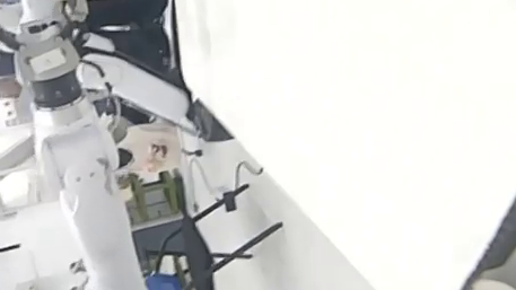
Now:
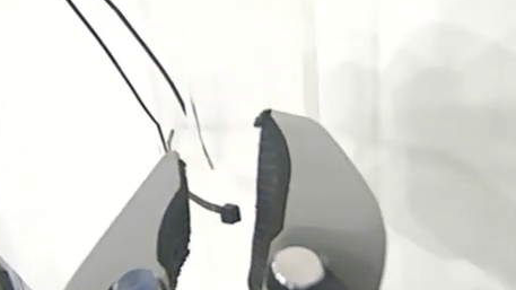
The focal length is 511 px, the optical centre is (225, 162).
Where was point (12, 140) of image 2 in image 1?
out of view
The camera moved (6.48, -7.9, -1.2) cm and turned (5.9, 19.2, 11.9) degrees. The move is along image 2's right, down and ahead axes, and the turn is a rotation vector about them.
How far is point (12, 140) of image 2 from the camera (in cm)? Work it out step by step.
In image 1: out of view, so can't triangulate
Estimated depth ≈ 42.2 cm
